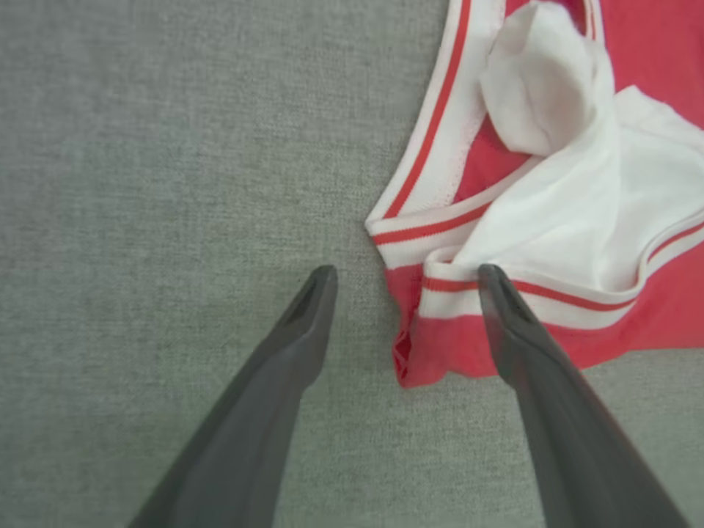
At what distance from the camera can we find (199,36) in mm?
110

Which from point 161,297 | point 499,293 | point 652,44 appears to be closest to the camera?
point 499,293

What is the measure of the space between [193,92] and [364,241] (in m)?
0.069

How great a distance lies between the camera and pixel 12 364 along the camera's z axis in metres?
0.106

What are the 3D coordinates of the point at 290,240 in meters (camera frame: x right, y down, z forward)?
(-0.019, -0.008, 0.115)

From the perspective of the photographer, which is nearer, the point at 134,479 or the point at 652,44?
the point at 134,479

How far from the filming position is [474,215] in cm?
11.7

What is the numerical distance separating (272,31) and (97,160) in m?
0.065

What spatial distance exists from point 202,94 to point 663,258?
0.169 metres

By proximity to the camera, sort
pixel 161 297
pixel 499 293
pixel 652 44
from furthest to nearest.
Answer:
pixel 652 44
pixel 161 297
pixel 499 293

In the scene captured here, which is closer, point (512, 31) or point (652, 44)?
point (512, 31)

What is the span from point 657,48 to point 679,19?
0.070 feet

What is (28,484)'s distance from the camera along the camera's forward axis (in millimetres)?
109

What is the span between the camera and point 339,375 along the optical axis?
120 millimetres

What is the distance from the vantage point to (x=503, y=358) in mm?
82

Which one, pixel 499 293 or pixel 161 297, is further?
pixel 161 297

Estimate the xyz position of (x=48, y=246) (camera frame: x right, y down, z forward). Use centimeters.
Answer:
(-8.4, -0.5, 10.6)

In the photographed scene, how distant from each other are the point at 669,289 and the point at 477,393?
0.099 m

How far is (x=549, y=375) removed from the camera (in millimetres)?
67

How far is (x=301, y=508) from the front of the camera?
0.403 ft

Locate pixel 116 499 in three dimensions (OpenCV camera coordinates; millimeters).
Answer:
(-70, 71, 113)

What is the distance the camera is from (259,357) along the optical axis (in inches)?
2.98

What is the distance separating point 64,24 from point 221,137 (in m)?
0.054
